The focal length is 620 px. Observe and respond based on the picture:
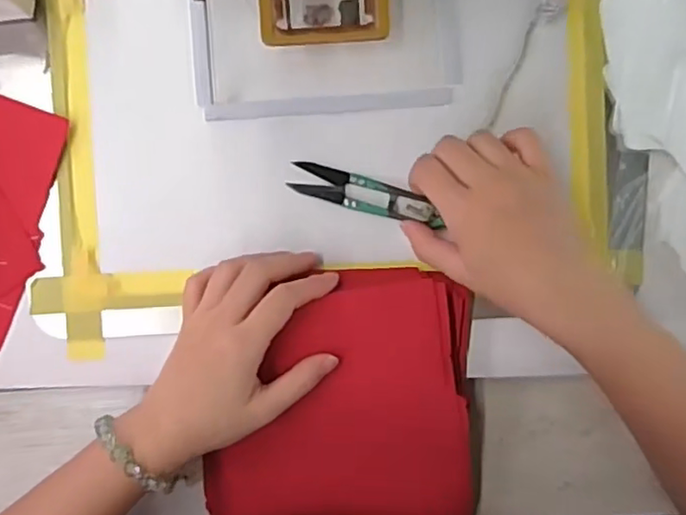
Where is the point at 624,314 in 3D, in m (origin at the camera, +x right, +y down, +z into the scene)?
(0.157, 0.032, 0.346)

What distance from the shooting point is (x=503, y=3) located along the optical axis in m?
0.425

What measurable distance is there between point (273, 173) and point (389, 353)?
0.462ft

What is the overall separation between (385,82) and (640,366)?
0.774ft

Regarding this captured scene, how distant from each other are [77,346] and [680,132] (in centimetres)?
41.6

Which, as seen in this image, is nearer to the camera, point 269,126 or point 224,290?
point 224,290

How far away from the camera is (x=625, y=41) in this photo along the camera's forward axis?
1.381ft

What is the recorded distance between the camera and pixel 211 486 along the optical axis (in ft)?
1.334

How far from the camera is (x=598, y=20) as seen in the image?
1.376 ft

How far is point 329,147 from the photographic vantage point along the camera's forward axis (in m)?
0.417

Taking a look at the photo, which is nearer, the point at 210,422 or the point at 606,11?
the point at 210,422

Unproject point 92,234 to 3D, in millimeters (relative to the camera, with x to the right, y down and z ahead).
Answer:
(-166, -14, 411)

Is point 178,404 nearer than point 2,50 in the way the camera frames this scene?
Yes

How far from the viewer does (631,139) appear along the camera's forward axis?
416 mm

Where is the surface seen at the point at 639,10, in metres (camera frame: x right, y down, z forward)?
(0.192, -0.159, 0.421)

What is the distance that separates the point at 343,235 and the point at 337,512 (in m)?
0.181

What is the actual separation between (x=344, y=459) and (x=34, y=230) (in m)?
0.253

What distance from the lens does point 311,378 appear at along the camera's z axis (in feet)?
1.217

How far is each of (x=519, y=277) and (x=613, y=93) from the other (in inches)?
6.08

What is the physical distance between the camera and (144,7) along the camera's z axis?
42.0 centimetres

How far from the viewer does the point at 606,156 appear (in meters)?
0.418
